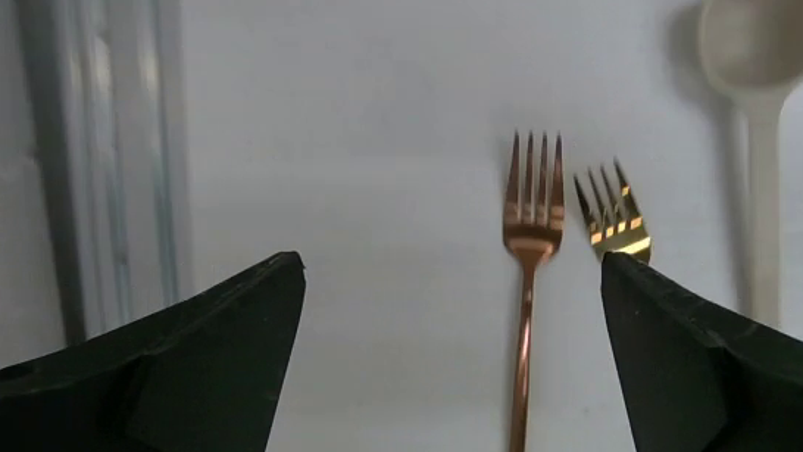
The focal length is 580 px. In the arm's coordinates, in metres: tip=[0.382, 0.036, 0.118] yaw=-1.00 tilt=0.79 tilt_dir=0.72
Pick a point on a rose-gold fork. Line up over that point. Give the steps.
Rose-gold fork: at (533, 230)
Spot straight below the gripper: (496, 211)
Error right in the picture ≈ 0.016 m
Error up in the picture ≈ -0.008 m
Picture right, in the arm's axes = (cos(yaw), sin(yaw)) = (cos(-1.00), sin(-1.00)) = (0.540, -0.841)
Picture up, in the arm's axes = (-sin(yaw), cos(yaw)) = (0.841, 0.540)
Move = error right * picture right + error up * picture up = 0.016 * (0.540, -0.841) + (-0.008) * (0.841, 0.540) = (0.002, -0.018) m
New position = tip + move = (0.382, 0.036) + (0.002, -0.018) = (0.384, 0.018) m
Distance to move = sqrt(0.002^2 + (-0.018)^2) = 0.018 m
Already lined up (within 0.02 m)? 0.018 < 0.02, so yes
